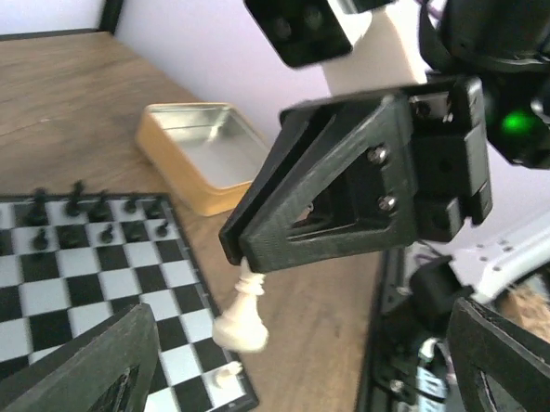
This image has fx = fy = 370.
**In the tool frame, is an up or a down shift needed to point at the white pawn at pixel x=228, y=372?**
Down.

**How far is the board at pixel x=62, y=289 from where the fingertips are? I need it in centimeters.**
32.7 cm.

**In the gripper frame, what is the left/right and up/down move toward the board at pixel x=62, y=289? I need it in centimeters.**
Left by 22.0 cm and down by 14.8 cm.

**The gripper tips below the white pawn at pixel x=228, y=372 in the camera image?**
No.

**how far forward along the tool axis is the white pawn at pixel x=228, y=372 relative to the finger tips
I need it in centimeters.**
17.2 cm.

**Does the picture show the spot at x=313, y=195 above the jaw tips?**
Yes.

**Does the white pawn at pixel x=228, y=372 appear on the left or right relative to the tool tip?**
Left.

